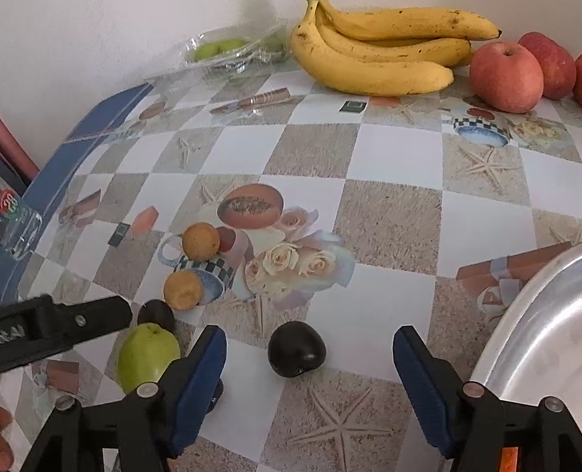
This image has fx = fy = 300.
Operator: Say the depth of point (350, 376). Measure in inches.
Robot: 5.3in
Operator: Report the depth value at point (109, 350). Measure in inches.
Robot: 7.1in
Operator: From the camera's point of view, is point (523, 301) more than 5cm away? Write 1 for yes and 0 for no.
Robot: 1
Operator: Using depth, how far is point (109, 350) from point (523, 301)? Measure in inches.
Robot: 10.1in
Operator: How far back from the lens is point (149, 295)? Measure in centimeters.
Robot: 19.9cm
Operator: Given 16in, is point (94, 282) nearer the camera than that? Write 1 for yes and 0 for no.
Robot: 1
